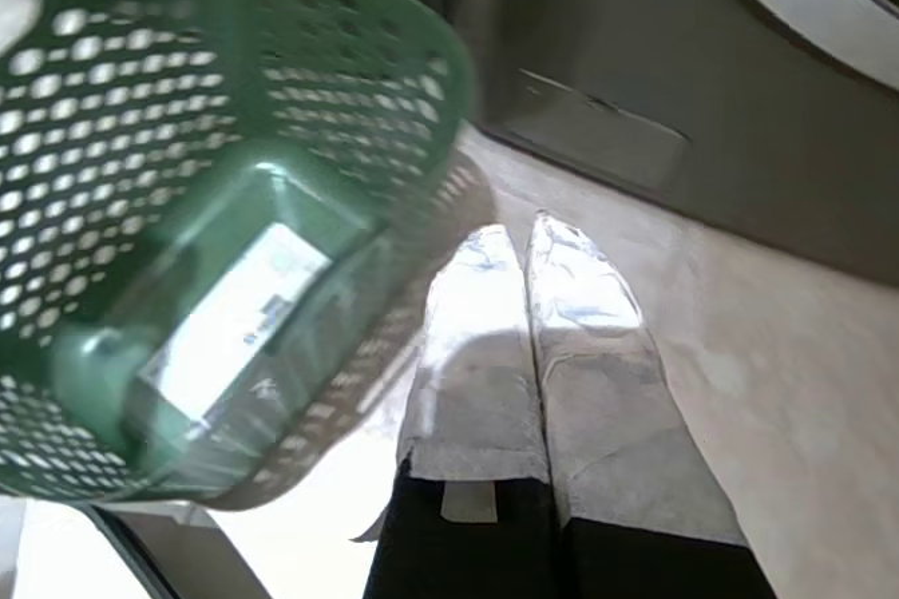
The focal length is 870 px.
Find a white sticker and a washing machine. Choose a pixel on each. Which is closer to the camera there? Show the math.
White sticker: at (194, 371), depth ~ 78.8 cm
Washing machine: at (890, 26), depth ~ 49.1 cm
Compare the depths: 49.1 < 78.8
Closer: washing machine
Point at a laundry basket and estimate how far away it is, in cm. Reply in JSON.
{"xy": [105, 244], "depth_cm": 75.2}
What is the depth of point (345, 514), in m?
0.75
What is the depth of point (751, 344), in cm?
80.6
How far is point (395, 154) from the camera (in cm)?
71.3
